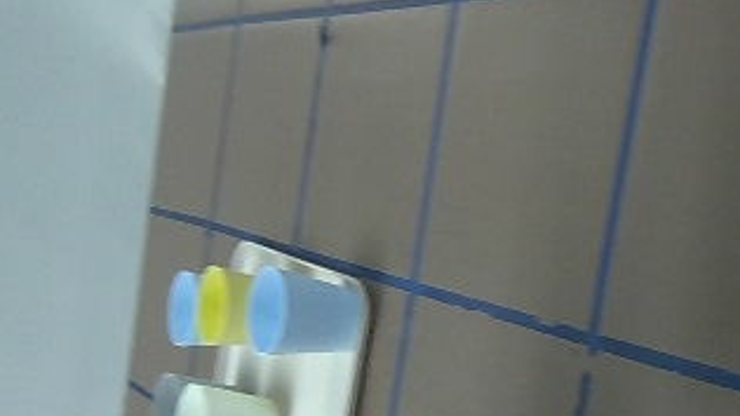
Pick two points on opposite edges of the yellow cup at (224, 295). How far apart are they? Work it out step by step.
True size ≈ 7.2 cm
Opposite edges: (221, 343), (226, 268)
Size in pixels = √((226 - 221)² + (343 - 268)²) = 75 px
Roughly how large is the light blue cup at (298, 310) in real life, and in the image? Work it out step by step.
True size ≈ 9.9 cm
Opposite edges: (250, 310), (362, 310)
Size in pixels = 362 - 250 = 112 px
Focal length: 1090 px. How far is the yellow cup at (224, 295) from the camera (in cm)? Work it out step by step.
Depth = focal length · true size / size in pixels = 1090 · 7.2 / 75 = 104.6 cm
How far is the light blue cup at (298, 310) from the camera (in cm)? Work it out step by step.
Depth = focal length · true size / size in pixels = 1090 · 9.9 / 112 = 96.3 cm
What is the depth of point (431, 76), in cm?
91.1
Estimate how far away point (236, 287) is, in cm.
103.8
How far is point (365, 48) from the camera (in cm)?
101.1
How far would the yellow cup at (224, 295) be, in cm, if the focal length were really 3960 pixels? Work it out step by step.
Depth = focal length · true size / size in pixels = 3960 · 7.2 / 75 = 380.2 cm
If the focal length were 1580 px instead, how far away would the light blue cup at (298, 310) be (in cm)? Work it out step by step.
Depth = focal length · true size / size in pixels = 1580 · 9.9 / 112 = 139.7 cm
